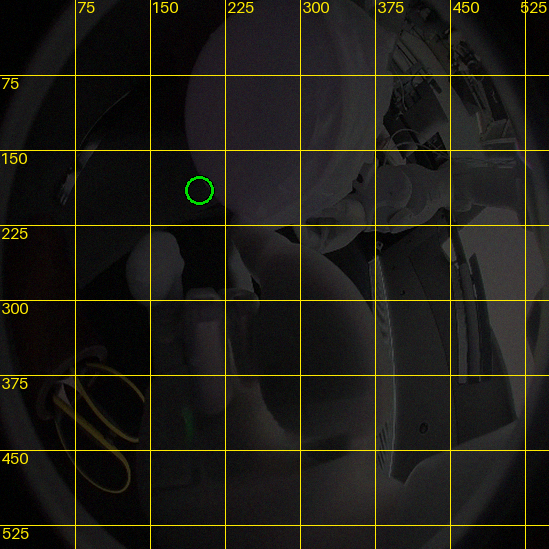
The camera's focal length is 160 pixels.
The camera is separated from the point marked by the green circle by 25 cm.
